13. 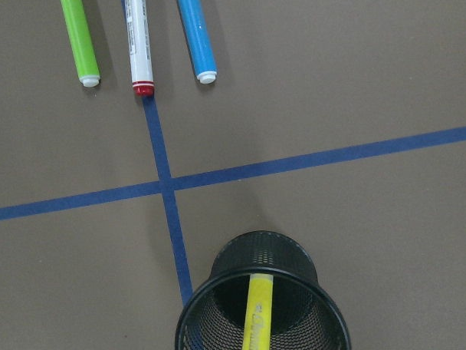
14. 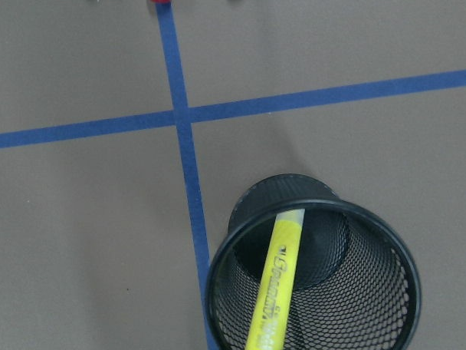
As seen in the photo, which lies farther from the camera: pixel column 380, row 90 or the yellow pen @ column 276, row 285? pixel column 380, row 90
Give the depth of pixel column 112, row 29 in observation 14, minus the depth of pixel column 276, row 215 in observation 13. -4.1 cm
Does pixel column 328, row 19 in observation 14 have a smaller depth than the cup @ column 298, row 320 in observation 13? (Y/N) Y
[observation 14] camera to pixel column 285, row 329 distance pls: 16.1 cm
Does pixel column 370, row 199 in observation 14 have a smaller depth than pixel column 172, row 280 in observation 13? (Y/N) Y
